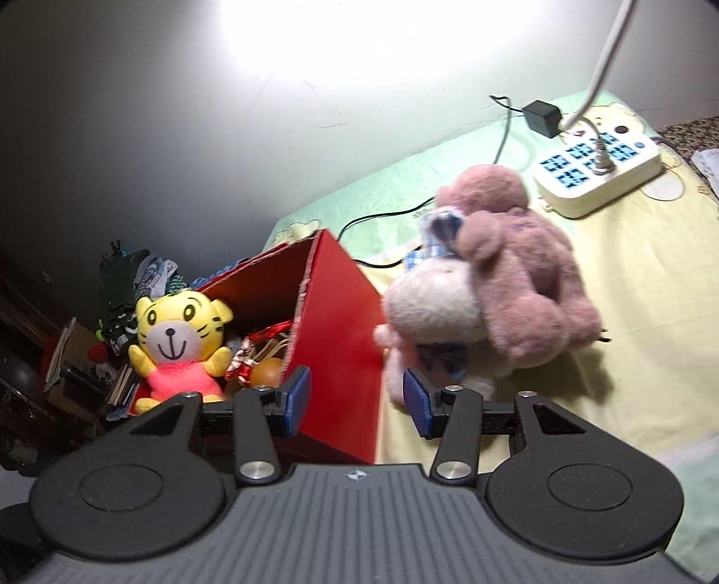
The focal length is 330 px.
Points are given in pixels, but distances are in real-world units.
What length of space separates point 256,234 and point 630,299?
2.592ft

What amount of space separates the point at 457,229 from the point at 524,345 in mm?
92

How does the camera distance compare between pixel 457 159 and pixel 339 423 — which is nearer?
pixel 339 423

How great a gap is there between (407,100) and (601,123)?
33.5cm

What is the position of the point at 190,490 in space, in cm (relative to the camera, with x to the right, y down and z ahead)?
(-3.0, 3.5, 4.6)

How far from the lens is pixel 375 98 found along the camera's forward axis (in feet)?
1.737

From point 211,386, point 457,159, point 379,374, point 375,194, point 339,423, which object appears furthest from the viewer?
point 375,194

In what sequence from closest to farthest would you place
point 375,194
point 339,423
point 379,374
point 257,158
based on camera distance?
1. point 339,423
2. point 379,374
3. point 375,194
4. point 257,158

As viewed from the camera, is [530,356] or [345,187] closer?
[530,356]

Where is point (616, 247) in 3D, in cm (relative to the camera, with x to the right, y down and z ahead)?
(25.4, -4.3, 25.6)

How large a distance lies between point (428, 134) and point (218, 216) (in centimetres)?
54.1

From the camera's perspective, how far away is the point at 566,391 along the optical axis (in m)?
0.216

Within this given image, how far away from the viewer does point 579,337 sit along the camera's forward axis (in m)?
0.171

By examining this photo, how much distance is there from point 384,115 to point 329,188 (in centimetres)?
20.3

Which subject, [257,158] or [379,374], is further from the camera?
[257,158]

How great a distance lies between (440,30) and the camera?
1.358ft

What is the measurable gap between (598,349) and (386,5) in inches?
21.90

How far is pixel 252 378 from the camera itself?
0.354 m

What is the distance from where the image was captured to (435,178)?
1.663 ft

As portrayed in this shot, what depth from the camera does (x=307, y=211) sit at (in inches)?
27.57

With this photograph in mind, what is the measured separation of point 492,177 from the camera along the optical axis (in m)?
0.210

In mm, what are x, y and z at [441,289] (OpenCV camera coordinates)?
(53, -1, 211)

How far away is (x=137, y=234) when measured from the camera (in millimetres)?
870
